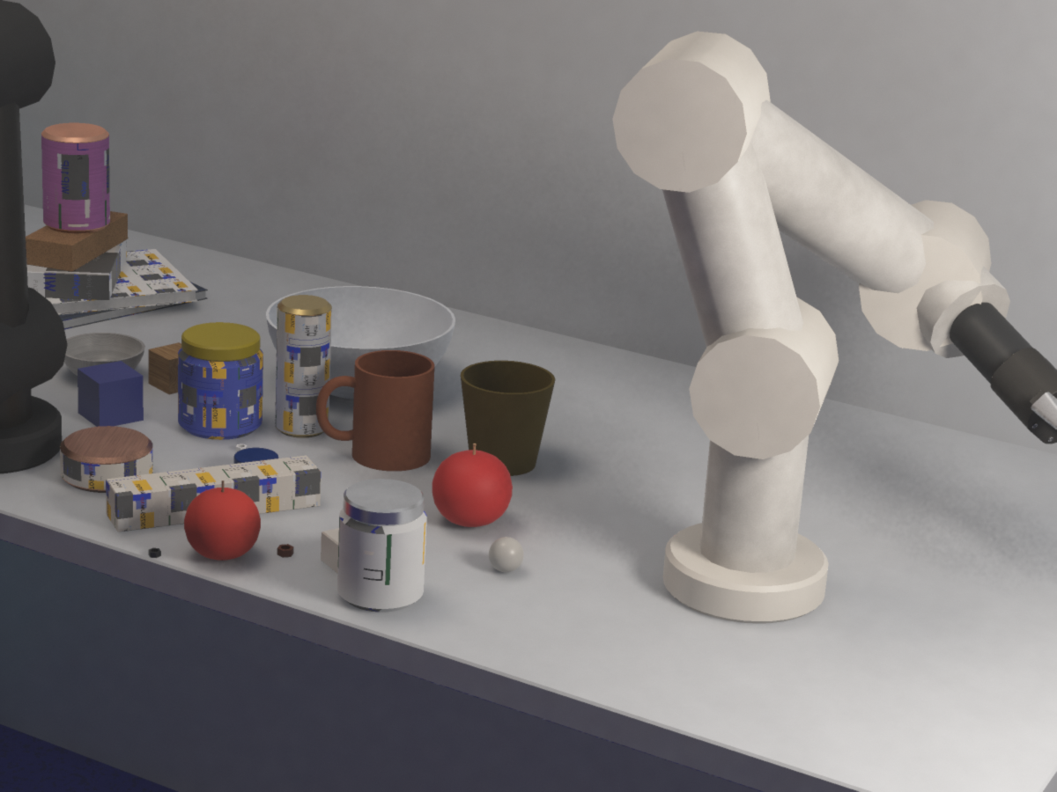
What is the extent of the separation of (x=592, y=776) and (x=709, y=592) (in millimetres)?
872

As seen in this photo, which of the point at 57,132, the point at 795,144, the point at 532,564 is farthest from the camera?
the point at 57,132

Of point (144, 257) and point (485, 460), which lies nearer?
point (485, 460)

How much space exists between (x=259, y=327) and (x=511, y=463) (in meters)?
0.479

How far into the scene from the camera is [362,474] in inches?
82.81

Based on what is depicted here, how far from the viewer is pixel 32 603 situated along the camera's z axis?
3069 millimetres

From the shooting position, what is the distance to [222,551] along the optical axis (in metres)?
1.886

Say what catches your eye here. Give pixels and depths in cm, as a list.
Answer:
- nut (285, 550): 192.2 cm
- can (104, 456): 202.0 cm

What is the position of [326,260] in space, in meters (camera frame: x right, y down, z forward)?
(-0.242, -0.163, 2.644)

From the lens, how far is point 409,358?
7.051 ft

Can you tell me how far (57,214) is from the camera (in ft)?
8.074

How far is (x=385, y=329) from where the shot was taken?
7.826 ft

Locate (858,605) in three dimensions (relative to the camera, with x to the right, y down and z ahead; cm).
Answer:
(28.4, 18.0, 190.3)

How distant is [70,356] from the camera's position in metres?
2.259

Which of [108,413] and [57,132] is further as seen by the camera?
[57,132]

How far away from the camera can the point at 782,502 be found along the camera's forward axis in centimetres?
185.3

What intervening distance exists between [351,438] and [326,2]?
64.3 cm

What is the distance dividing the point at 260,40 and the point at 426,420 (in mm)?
689
